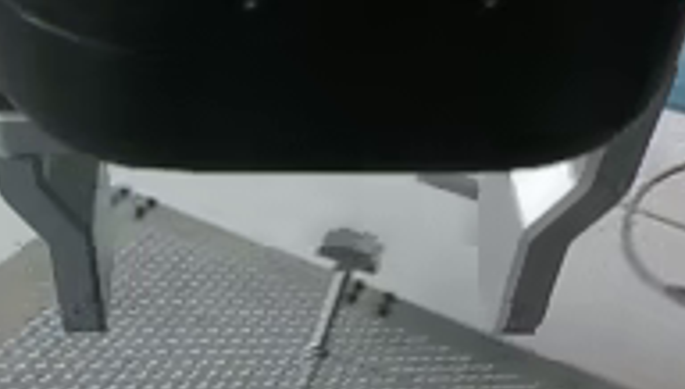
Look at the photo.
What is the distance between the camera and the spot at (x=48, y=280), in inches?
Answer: 32.3 inches
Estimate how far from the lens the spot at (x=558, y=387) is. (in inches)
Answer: 36.6 inches
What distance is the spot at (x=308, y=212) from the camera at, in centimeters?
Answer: 149.6 centimeters
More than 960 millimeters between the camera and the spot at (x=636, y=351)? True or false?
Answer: true
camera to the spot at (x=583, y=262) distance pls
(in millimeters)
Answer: 1445 millimeters
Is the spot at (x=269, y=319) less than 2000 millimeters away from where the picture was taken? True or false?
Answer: true
